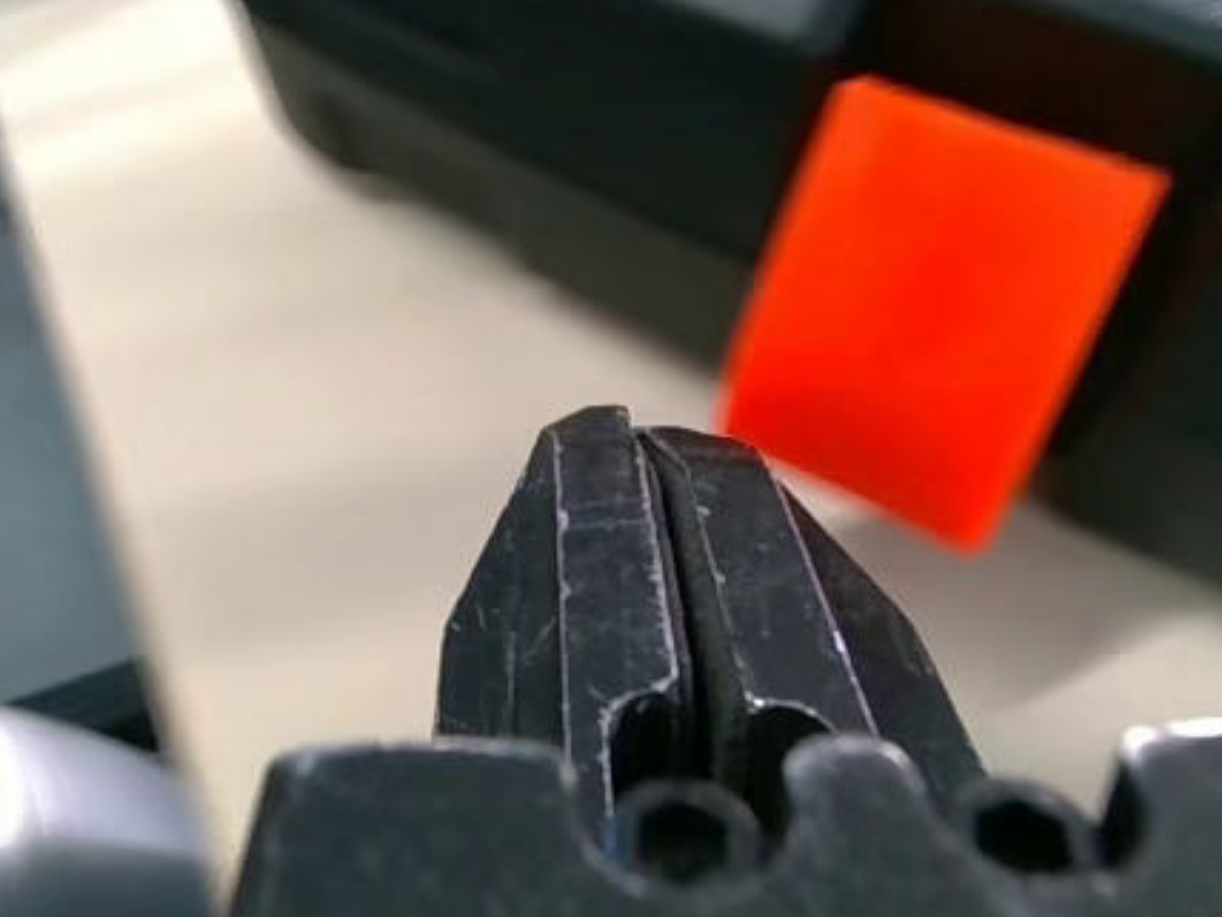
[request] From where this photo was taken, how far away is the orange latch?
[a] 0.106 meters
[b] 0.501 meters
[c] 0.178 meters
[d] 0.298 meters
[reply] a
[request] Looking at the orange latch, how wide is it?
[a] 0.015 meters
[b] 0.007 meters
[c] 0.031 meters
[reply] c
